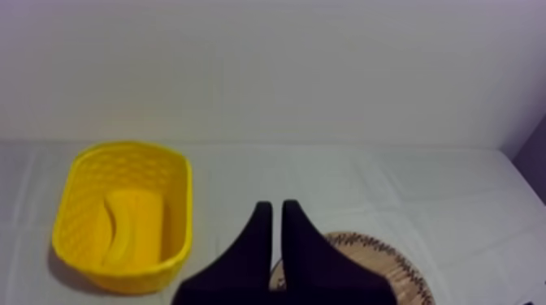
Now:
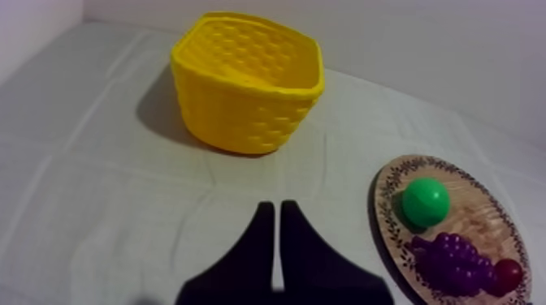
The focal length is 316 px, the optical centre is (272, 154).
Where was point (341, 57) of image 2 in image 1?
[229, 128]
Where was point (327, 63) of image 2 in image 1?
[216, 136]
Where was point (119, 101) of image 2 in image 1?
[31, 253]
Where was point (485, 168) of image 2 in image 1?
[393, 214]
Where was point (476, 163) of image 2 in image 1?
[383, 211]
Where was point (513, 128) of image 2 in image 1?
[430, 140]
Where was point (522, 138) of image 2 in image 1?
[441, 145]
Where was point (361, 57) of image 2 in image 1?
[250, 122]
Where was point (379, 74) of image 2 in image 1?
[272, 133]
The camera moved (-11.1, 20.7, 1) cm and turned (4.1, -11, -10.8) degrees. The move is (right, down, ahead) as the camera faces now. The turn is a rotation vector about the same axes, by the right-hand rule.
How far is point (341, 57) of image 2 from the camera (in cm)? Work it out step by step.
In image 1: (229, 128)
Lens distortion: too large to triangulate
Depth ≈ 67.8 cm
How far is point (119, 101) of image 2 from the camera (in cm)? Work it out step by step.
In image 1: (31, 253)
Lens distortion: too large to triangulate
Depth ≈ 44.4 cm
